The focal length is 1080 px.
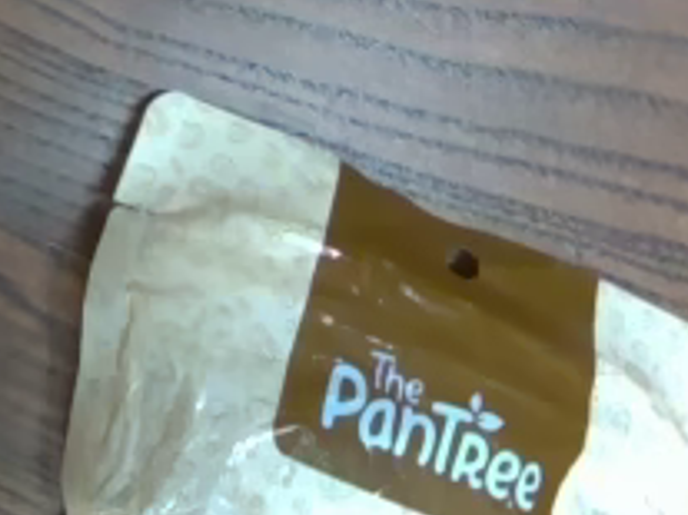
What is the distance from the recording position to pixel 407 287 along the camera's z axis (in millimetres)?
232

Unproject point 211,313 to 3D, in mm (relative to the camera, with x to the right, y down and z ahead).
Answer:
(-26, 11, 213)

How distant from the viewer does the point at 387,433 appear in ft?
0.730

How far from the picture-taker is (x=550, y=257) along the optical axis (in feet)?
0.867

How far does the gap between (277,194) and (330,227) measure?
0.013 m

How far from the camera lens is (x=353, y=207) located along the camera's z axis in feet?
0.777

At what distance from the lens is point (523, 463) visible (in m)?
0.236

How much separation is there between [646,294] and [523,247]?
0.033 metres

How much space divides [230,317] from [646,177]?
0.362ft

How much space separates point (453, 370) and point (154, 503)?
0.067 meters

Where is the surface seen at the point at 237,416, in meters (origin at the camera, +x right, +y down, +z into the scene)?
(-0.021, 0.031, 0.211)

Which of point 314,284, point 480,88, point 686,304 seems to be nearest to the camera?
point 314,284

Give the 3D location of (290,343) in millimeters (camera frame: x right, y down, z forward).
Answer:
(-11, 17, 216)

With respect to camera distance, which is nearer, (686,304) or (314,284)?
(314,284)

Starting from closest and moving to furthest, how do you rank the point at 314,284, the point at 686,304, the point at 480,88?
the point at 314,284 < the point at 480,88 < the point at 686,304

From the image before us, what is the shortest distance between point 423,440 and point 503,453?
0.060ft

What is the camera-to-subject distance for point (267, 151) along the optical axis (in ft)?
0.771

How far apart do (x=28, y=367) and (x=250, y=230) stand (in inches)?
2.30

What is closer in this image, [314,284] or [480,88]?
[314,284]

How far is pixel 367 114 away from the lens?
0.809 ft

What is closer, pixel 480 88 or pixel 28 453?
pixel 28 453

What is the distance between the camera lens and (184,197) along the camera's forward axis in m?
0.226

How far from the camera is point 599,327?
0.857 ft
